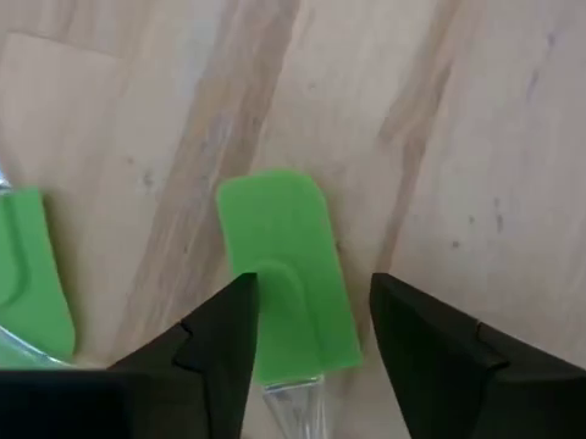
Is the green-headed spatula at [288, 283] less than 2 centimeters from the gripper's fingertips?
Yep.

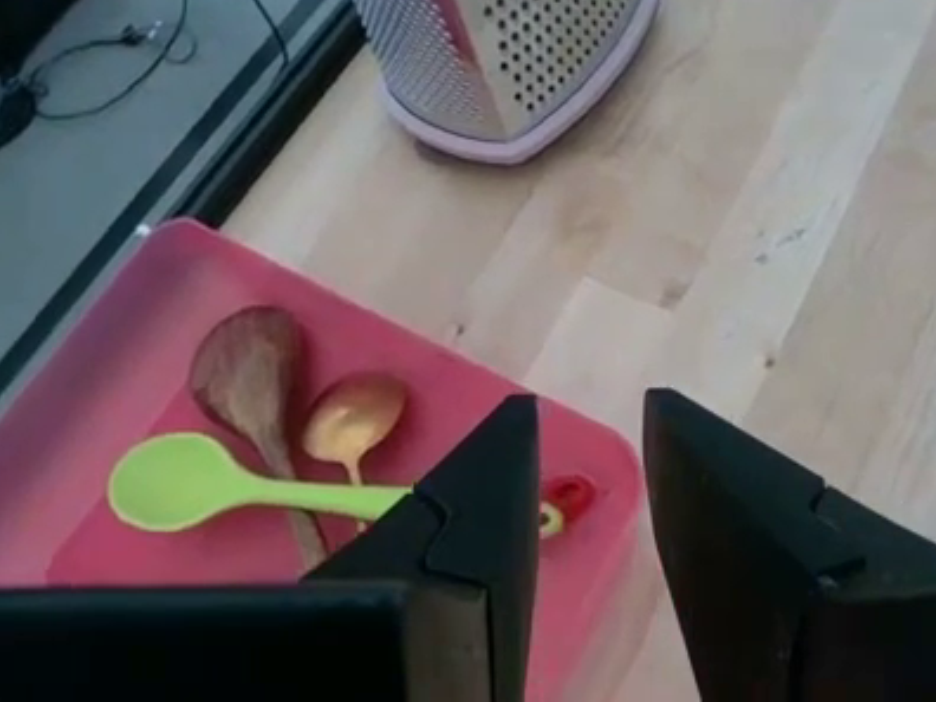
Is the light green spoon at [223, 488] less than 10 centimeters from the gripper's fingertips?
Nope.

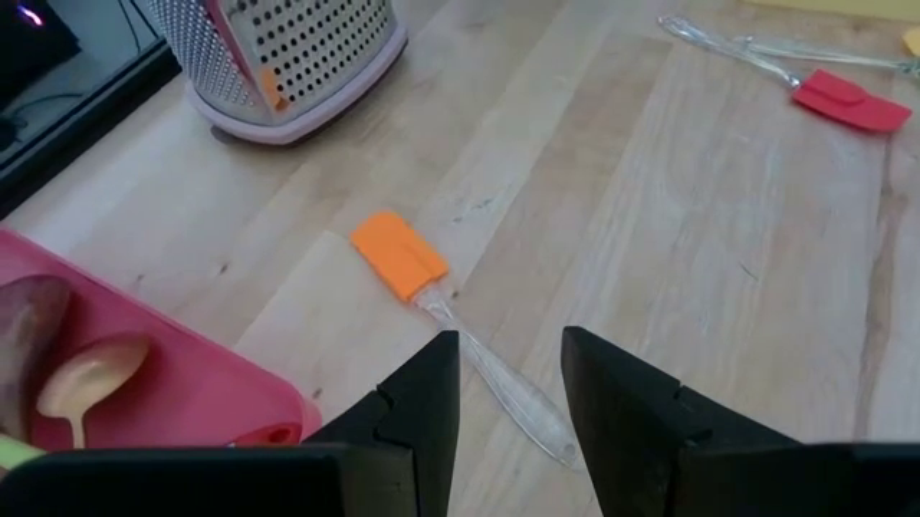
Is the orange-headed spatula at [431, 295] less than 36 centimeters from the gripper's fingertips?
Yep.

